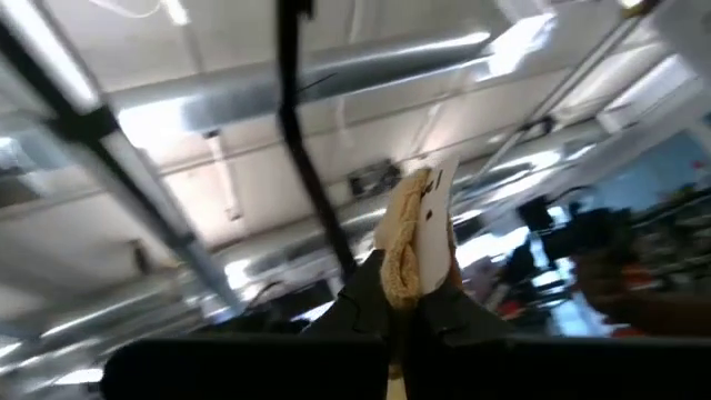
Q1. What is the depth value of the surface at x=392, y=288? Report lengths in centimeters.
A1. 7.7cm

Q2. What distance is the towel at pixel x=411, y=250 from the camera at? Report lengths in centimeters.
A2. 8.8cm

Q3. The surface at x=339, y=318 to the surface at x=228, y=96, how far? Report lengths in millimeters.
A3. 1036mm

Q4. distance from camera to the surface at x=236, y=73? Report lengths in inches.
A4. 38.9in

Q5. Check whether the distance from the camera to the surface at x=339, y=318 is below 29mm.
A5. No

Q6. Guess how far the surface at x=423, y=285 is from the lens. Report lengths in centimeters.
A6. 7.8cm

